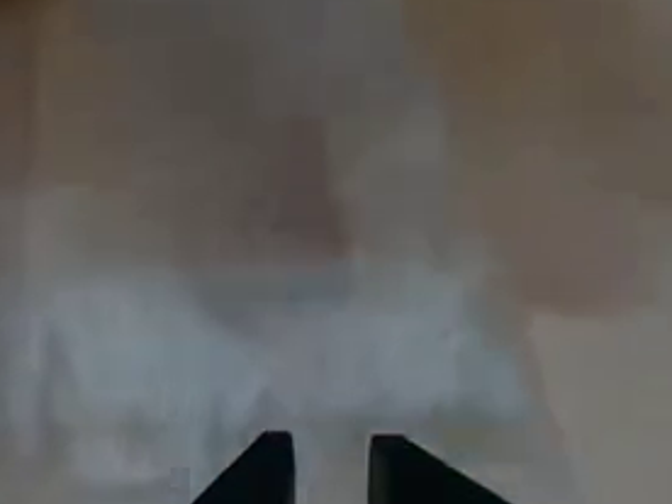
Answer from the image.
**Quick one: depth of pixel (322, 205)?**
222 millimetres

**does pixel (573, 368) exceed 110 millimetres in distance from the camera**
yes

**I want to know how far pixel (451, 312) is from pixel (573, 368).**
34 millimetres

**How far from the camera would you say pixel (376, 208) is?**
226 millimetres

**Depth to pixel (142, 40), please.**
252 millimetres

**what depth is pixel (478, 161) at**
244 millimetres

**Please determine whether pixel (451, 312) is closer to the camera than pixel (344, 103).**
yes

